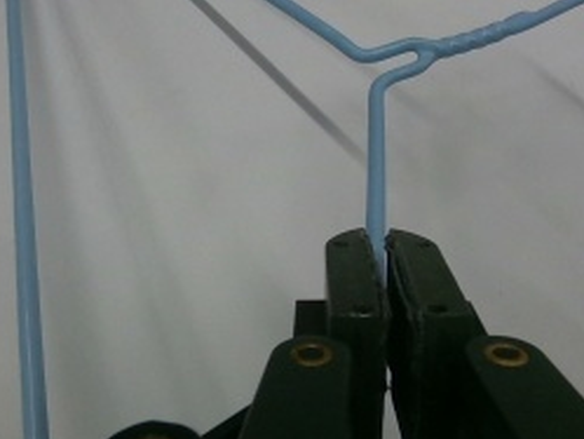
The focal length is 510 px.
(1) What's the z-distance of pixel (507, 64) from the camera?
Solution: Pixel (507, 64) sits about 7.6 inches away.
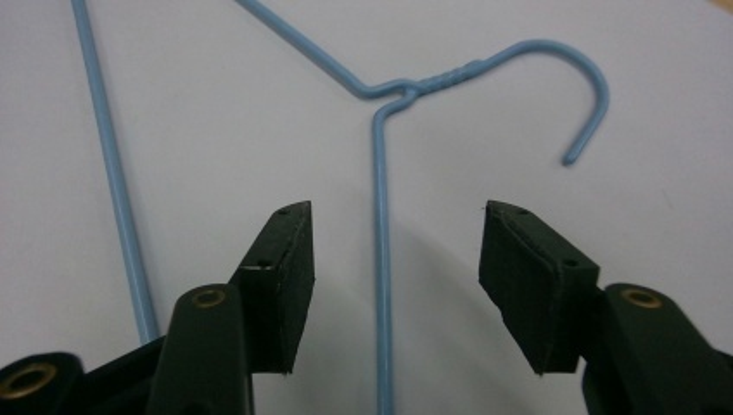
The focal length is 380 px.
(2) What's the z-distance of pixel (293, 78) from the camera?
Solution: Pixel (293, 78) sits about 6.1 inches away.
